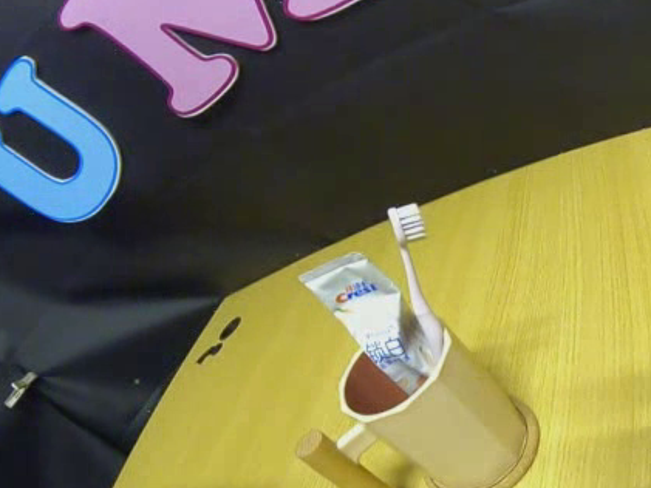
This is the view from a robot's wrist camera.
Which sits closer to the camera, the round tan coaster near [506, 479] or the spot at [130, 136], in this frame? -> the round tan coaster near [506, 479]
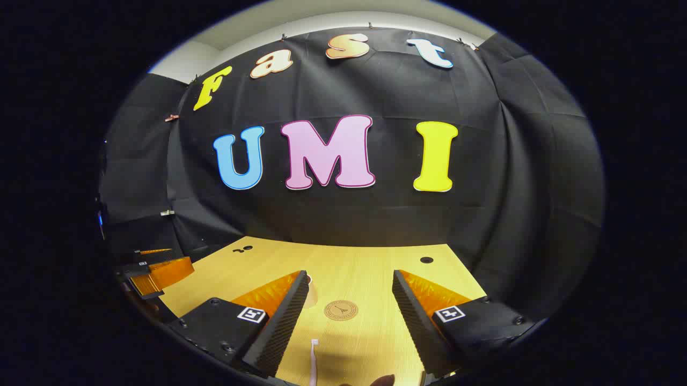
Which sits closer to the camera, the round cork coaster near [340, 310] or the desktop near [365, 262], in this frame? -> the round cork coaster
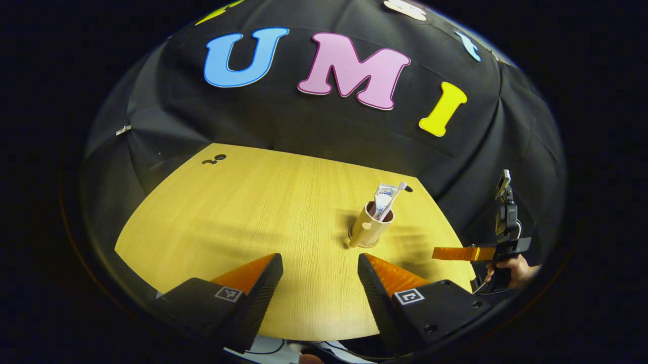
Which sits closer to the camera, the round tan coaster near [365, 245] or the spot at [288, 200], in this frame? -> the round tan coaster near [365, 245]
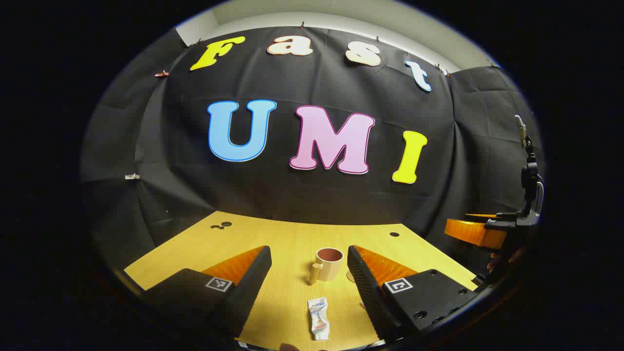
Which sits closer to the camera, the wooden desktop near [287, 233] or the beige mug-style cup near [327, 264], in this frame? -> the beige mug-style cup
